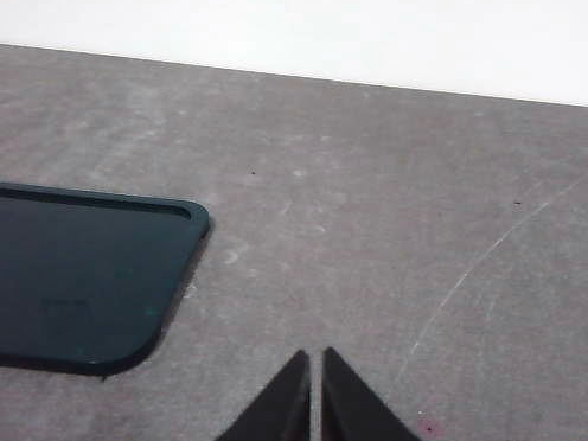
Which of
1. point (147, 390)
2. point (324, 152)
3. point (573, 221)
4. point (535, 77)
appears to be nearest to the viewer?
point (147, 390)

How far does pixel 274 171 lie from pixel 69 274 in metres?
0.200

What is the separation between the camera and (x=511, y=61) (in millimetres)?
657

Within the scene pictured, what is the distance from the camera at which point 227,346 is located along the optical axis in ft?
0.934

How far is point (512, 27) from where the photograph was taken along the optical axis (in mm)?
638

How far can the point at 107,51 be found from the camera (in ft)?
2.347

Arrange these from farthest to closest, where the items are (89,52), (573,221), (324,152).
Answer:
(89,52) → (324,152) → (573,221)

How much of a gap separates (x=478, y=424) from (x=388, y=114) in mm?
421

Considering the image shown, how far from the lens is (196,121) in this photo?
21.72 inches

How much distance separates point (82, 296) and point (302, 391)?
240 millimetres

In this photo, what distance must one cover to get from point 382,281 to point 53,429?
20.1cm

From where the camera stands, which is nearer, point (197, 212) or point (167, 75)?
point (197, 212)

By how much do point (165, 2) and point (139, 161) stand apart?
0.305 metres

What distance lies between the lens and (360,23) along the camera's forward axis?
2.160ft

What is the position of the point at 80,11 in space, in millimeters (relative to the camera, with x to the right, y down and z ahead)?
(-268, -263, 695)

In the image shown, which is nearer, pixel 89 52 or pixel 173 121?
pixel 173 121

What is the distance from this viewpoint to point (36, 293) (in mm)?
306

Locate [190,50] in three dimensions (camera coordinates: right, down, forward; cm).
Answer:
(-13.3, -21.8, 70.1)

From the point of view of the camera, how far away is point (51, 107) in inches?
21.90

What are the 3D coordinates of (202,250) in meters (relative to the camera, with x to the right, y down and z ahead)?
(-0.061, 0.020, 0.358)

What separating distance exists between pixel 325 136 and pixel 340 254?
206mm

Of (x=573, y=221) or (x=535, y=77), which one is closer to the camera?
(x=573, y=221)

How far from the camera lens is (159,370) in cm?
26.8
